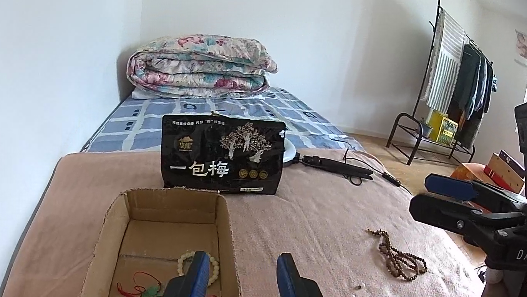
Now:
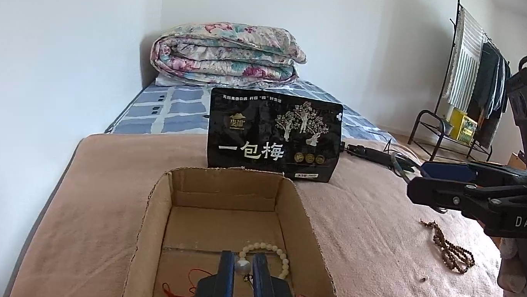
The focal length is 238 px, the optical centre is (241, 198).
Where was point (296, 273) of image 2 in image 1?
[223, 278]
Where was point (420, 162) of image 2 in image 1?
[385, 169]
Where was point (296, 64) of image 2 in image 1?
[267, 74]
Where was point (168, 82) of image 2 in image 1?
[144, 95]
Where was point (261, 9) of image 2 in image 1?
[237, 18]
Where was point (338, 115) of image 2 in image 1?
[281, 132]
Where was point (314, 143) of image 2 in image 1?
[257, 160]
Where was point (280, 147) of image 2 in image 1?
[225, 165]
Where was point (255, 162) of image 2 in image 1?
[202, 179]
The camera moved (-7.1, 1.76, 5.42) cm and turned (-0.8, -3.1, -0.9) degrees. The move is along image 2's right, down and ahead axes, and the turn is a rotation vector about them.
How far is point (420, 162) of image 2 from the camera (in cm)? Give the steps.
Same point in image 1: (385, 169)
Lens distortion: too large to triangulate
Depth by eye: about 61.5 cm
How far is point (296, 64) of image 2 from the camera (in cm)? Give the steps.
Same point in image 1: (267, 74)
Lens distortion: too large to triangulate
Depth by eye: about 104.2 cm
